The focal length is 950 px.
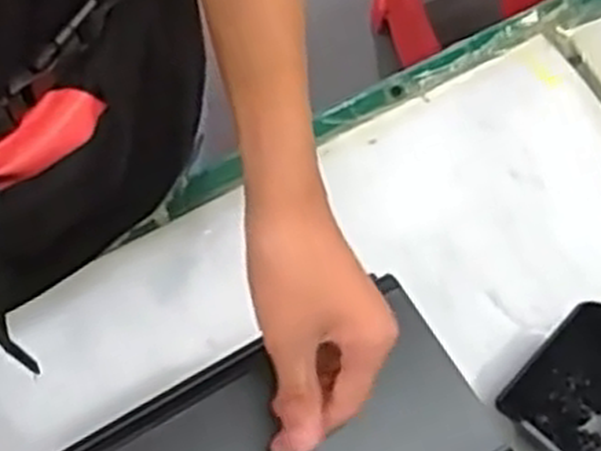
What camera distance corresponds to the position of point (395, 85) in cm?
84.1

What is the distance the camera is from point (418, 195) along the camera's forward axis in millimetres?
804

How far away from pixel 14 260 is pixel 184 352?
0.973 ft

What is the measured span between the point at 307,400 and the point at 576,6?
1.828 ft

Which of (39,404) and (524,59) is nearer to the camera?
(39,404)

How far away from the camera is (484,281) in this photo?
781 millimetres

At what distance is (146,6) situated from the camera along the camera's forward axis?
0.460 meters

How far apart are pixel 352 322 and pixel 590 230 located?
403mm

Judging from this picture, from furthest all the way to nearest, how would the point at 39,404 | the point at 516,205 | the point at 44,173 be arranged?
the point at 516,205 > the point at 39,404 > the point at 44,173

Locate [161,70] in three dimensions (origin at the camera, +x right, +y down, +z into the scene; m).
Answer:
(-0.070, -0.078, 0.475)

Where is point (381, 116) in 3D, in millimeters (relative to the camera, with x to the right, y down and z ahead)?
(69, -94, 823)

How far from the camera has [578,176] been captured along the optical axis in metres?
0.815

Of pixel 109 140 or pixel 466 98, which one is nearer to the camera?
pixel 109 140

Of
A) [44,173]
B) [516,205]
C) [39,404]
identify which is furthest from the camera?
[516,205]

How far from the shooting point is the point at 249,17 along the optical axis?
0.450 meters

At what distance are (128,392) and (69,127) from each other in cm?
34.8

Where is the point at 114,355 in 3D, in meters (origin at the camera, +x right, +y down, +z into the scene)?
(-0.149, 0.104, 0.747)

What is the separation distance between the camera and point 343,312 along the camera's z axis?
46.4 centimetres

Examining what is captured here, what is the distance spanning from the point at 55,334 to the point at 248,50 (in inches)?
14.82

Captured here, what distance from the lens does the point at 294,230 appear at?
461 millimetres

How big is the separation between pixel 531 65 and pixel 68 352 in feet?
1.545

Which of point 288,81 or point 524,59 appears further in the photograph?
point 524,59

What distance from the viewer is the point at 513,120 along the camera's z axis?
830 mm
